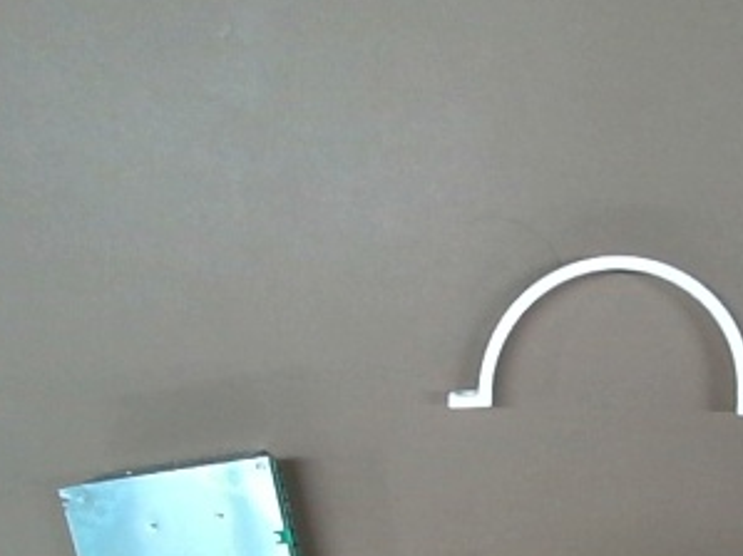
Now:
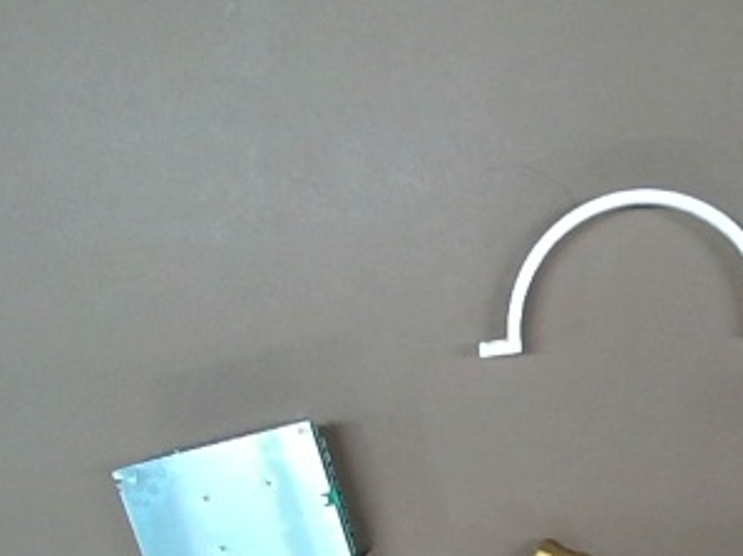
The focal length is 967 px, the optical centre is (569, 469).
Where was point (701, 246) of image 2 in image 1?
[682, 317]
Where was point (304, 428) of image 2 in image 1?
[262, 463]
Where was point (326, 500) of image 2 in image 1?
[279, 537]
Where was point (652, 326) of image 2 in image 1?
[625, 391]
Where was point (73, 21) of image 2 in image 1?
[60, 25]
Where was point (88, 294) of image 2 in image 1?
[50, 304]
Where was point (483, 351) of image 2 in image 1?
[452, 401]
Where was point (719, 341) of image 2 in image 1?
[691, 413]
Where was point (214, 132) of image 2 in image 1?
[197, 154]
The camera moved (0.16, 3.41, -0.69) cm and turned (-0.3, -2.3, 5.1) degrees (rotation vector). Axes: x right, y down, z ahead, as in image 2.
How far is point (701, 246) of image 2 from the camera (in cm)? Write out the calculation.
In image 1: (682, 317)
Lens distortion: small
Corrected for the turn = (682, 317) rotated by (0.3, 2.3, -5.1) degrees = (707, 300)
Parallax in y = 300 - 246 = 54 px
Pixels from centre = 300 - 469 = -169 px
Depth = (focal length · move down - pixels from centre · move ahead) / parallax = (967 · 3.41 - (-169) · (-0.69)) / 54 = (3297.47 - 116.61) / 54 = 3180.86 / 54 = 58.9 cm
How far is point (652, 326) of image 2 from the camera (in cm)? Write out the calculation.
In image 1: (625, 391)
Lens distortion: small
Corrected for the turn = (625, 391) rotated by (0.3, 2.3, -5.1) degrees = (657, 379)
Parallax in y = 379 - 326 = 53 px
Pixels from centre = 379 - 469 = -90 px
Depth = (focal length · move down - pixels from centre · move ahead) / parallax = (967 · 3.41 - (-90) · (-0.69)) / 53 = (3297.47 - 62.1) / 53 = 3235.37 / 53 = 61.0 cm
